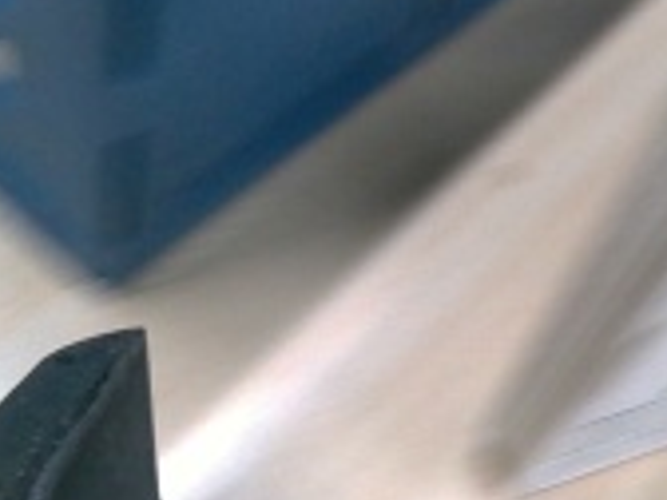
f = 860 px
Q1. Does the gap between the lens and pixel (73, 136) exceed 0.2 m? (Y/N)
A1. N.

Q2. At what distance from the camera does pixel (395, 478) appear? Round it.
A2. 0.14 m.

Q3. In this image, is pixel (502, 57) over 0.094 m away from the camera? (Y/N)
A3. Y.

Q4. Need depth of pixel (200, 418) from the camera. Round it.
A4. 0.14 m.

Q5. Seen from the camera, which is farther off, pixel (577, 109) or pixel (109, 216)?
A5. Pixel (577, 109).

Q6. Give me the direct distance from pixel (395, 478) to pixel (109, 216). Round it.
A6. 0.06 m.

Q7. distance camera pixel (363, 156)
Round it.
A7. 0.18 m.

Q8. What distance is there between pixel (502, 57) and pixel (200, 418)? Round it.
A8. 0.12 m.

